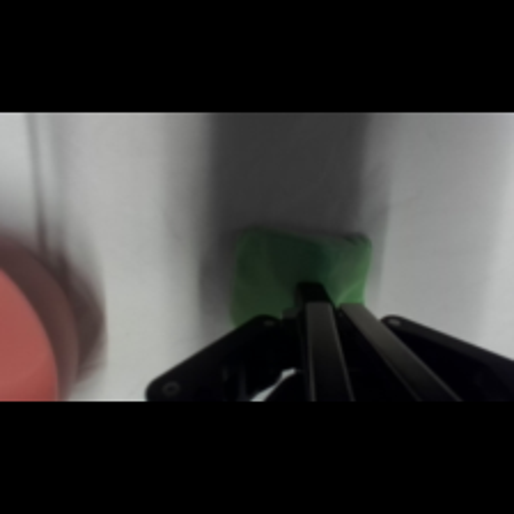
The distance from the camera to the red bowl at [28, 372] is 8 inches.
